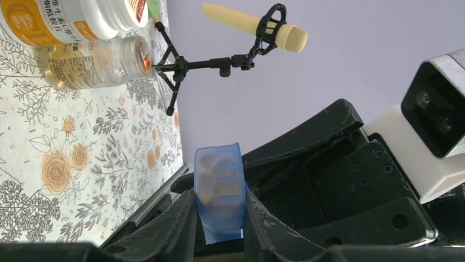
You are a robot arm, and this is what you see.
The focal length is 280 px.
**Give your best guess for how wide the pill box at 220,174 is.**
Around 2.3 centimeters across.

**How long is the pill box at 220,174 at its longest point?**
close to 5.0 centimeters

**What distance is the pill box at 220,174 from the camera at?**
About 13.4 centimeters.

